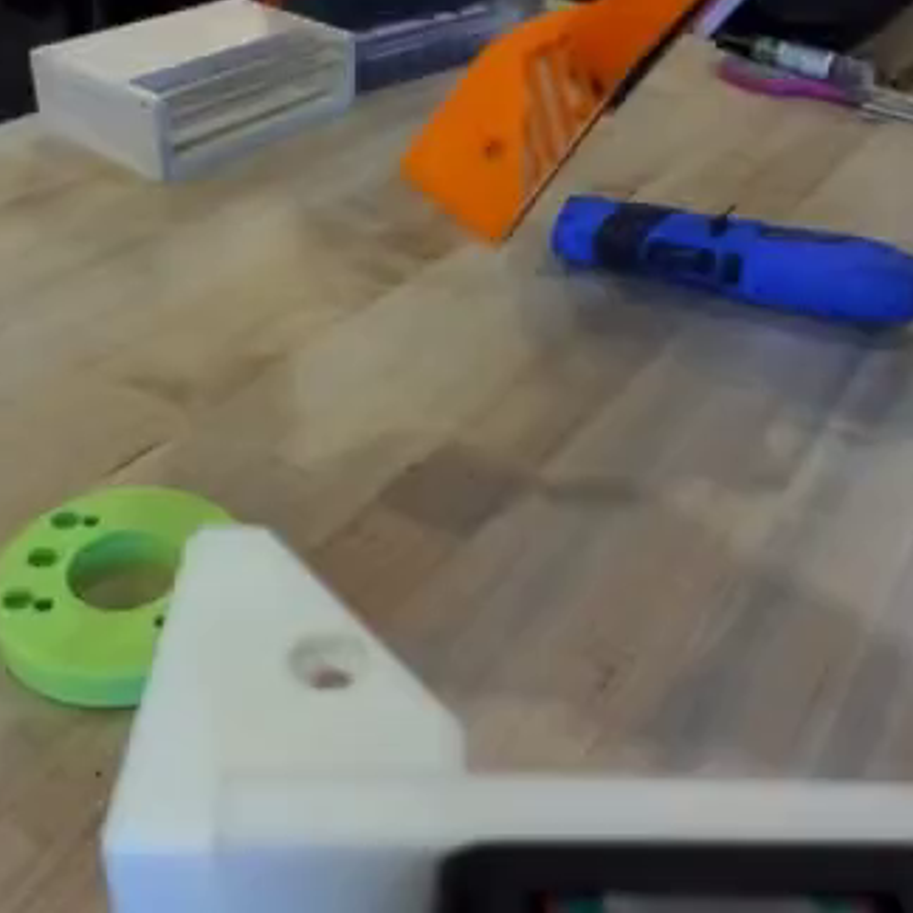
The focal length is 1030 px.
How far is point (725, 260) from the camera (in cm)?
54.7
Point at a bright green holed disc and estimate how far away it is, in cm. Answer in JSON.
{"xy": [102, 590], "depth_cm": 36.2}
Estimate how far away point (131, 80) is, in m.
0.609
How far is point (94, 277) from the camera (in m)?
0.531
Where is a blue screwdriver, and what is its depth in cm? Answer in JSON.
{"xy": [750, 257], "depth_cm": 54.2}
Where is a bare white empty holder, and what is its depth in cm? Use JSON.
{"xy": [193, 91], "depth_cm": 62.6}
